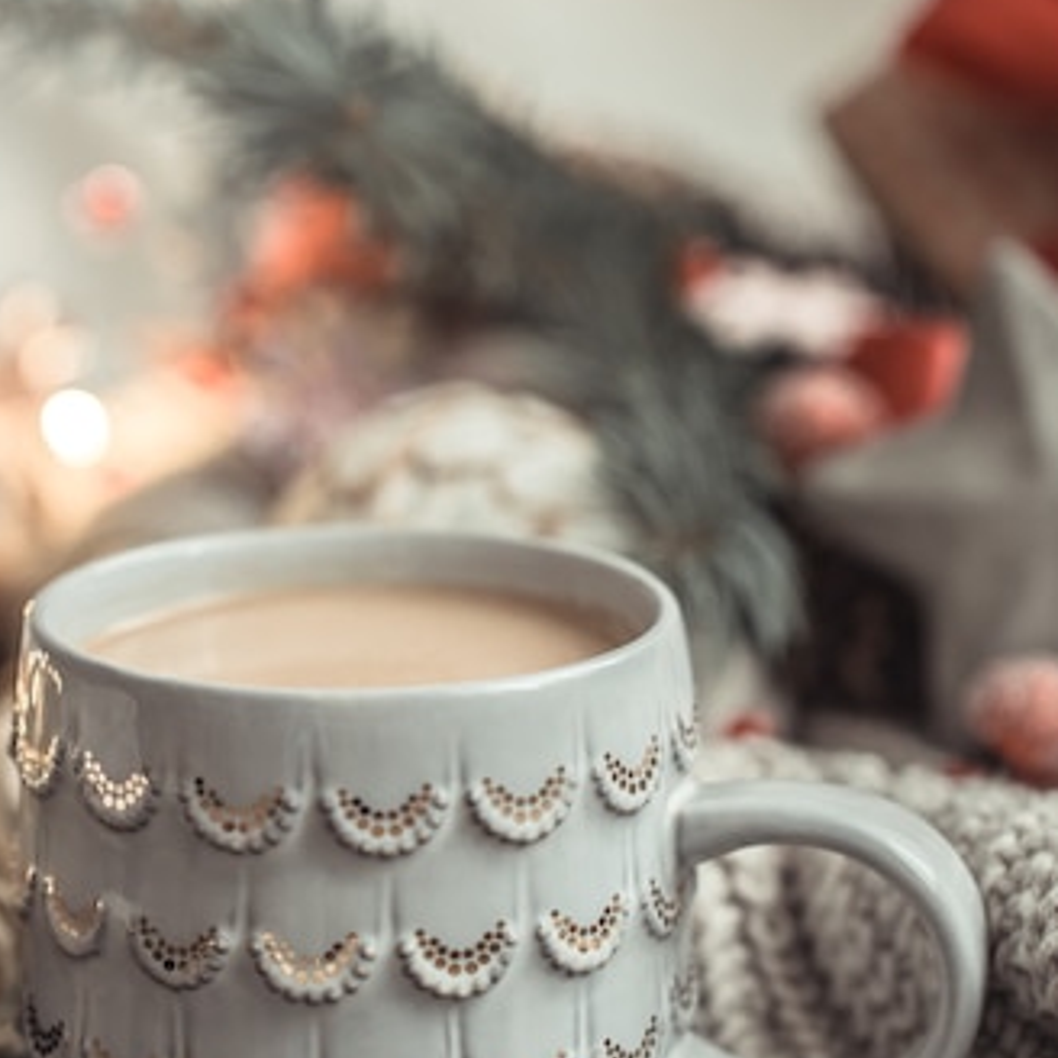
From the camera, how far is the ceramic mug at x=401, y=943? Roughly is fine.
Roughly 0.47 meters.

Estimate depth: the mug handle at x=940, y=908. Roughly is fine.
Approximately 0.48 meters.

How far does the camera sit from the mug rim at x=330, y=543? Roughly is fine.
About 0.53 meters from the camera.

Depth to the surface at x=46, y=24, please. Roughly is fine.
Looks like 0.68 meters.

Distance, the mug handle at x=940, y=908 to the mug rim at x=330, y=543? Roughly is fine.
Straight line: 0.10 meters.

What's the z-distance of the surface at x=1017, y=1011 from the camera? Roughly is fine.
Its depth is about 0.49 meters.

